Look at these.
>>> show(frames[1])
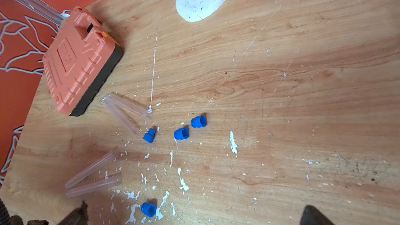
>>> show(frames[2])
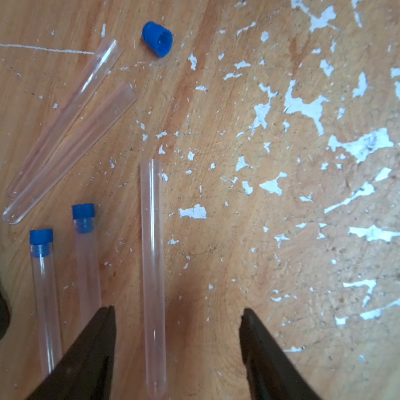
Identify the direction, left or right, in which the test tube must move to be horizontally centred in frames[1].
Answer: Right.
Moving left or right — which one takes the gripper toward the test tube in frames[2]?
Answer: Left.
